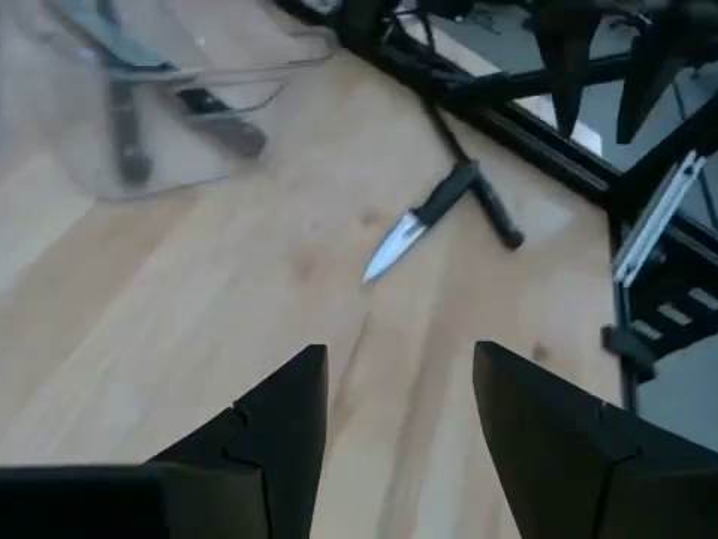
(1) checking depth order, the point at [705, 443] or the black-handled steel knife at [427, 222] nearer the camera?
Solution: the black-handled steel knife at [427, 222]
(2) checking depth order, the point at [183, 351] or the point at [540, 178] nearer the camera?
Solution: the point at [183, 351]
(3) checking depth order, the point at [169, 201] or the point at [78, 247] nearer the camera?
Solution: the point at [78, 247]
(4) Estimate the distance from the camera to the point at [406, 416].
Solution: 0.309 m
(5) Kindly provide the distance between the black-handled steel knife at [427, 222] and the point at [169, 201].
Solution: 0.207 m
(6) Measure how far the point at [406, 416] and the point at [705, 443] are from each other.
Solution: 1.892 m
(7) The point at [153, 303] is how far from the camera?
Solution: 0.280 m
